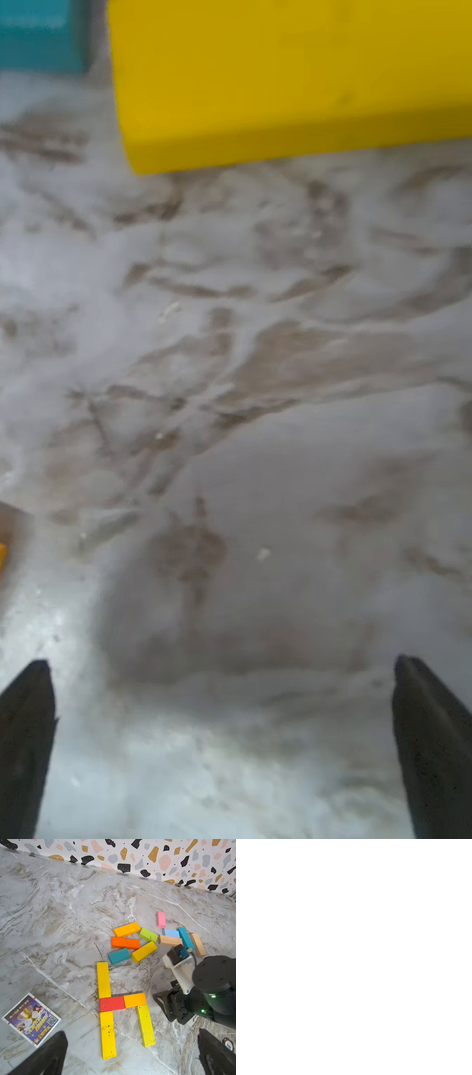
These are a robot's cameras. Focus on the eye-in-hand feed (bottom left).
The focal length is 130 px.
the printed card at column 31, row 1020 lateral position vs fingertips (centimetres): 20.2 to the left
gripper advance to level with the printed card at column 31, row 1020 (centimetres): 12.6
